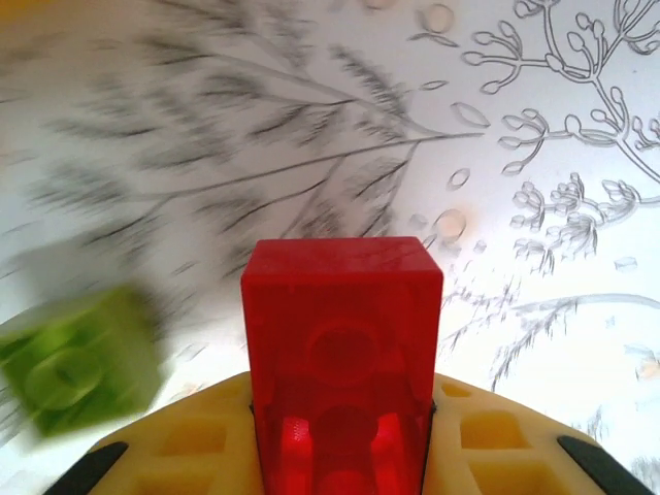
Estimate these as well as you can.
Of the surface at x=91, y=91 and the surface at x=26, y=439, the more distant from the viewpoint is the surface at x=26, y=439.
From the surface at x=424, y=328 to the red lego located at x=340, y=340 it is 14 mm.
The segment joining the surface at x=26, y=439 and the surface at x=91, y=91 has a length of 113 mm.
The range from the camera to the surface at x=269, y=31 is 101 mm.
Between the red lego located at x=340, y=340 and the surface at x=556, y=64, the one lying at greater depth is the surface at x=556, y=64.
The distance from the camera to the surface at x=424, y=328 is 66 mm.
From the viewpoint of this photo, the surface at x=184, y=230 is 113 mm away.
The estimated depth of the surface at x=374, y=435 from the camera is 72 mm.
